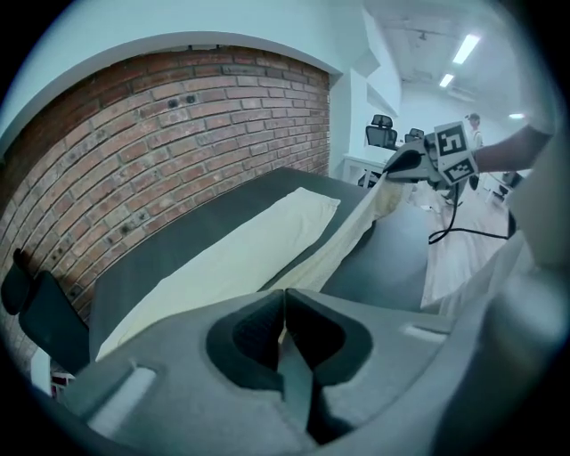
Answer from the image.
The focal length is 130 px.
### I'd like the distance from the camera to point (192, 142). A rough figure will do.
0.43 metres.

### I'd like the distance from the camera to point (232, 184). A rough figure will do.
0.64 metres.

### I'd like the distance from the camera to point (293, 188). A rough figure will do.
0.58 metres.

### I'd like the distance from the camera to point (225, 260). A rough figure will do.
0.32 metres.

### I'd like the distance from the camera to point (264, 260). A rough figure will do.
0.31 metres.

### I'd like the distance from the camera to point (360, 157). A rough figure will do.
0.91 metres.

